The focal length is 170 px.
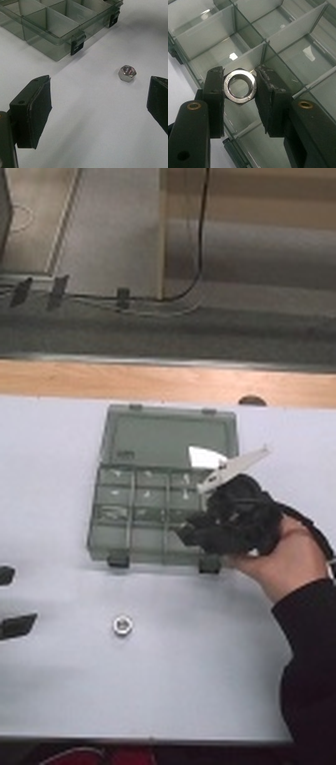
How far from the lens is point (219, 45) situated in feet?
0.588

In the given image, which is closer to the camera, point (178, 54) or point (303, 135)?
point (303, 135)

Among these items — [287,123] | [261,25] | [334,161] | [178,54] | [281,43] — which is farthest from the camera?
[261,25]

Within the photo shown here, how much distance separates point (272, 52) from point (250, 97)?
55mm

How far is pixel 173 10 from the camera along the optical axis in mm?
161

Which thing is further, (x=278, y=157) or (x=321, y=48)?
(x=321, y=48)

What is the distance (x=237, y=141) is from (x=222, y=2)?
137 mm

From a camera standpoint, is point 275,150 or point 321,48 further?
point 321,48

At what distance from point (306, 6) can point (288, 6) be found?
1.9 centimetres

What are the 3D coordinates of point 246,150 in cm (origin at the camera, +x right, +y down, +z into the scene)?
(-0.5, 6.0, 14.8)

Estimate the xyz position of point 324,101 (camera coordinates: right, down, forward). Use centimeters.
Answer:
(6.7, 1.7, 16.5)

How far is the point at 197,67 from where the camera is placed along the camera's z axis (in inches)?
6.71

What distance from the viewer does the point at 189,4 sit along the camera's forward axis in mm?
170

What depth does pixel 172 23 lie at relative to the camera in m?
0.174

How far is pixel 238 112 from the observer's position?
159 mm

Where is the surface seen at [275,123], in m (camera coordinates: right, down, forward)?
(0.011, 0.019, 0.082)

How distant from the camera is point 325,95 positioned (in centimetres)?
16.7

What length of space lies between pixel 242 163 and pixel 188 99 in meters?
0.083

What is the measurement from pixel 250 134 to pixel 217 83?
0.084m

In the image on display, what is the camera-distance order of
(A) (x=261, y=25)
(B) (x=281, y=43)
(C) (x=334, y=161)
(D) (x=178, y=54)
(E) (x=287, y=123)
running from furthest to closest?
(A) (x=261, y=25), (B) (x=281, y=43), (D) (x=178, y=54), (E) (x=287, y=123), (C) (x=334, y=161)

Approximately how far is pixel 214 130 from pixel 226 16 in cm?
11.3

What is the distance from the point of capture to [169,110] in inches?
6.11

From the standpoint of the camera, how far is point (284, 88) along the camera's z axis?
0.264ft
